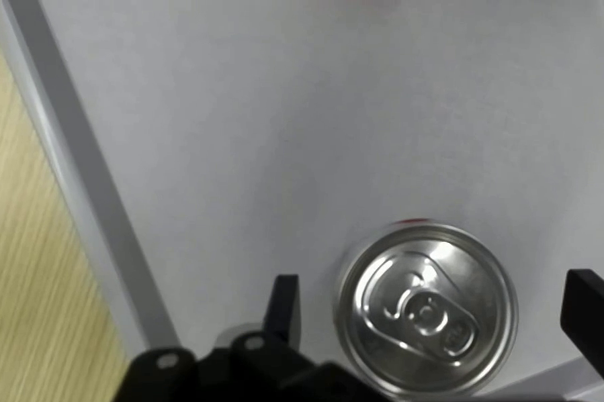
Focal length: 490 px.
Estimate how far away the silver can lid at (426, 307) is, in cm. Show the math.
Real span ≈ 9.1 cm
Opposite edges: (335, 315), (516, 301)
Apparent span = √((516 − 335)² + (315 − 301)²) = 182 px
Distance from the camera = focal length × real span / apparent span = 490 × 9.1 / 182 = 24.5 cm
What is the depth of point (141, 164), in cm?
25.2
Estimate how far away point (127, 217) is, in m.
0.25
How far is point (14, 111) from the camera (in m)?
0.25
